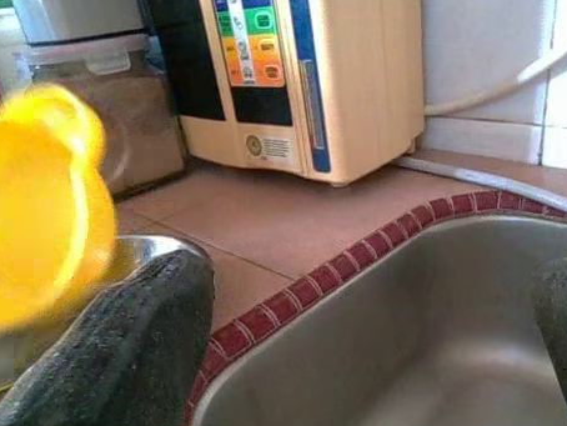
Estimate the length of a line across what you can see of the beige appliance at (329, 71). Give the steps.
Real size ≈ 24.3 cm
Edges: (167, 71), (421, 71)
Size in the image = 421 − 167 = 254 px
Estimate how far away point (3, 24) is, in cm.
49.8
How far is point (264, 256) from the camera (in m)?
0.355
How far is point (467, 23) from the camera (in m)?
0.436
